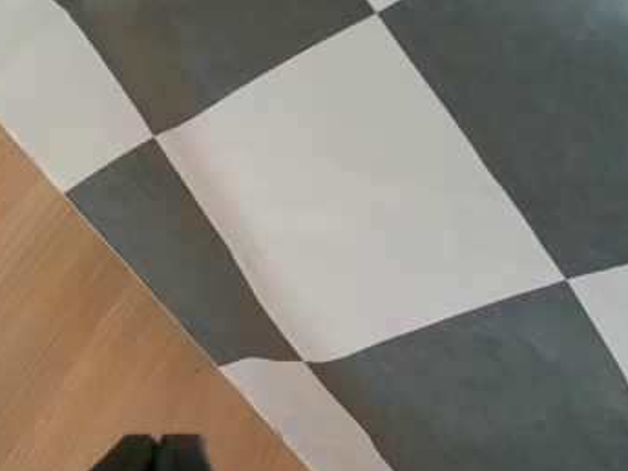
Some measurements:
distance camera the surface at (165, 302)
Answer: ~451 millimetres.
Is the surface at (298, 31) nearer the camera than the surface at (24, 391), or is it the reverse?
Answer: The surface at (298, 31).
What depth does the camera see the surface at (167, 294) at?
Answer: ~447 millimetres.
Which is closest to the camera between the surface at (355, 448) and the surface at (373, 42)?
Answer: The surface at (373, 42).
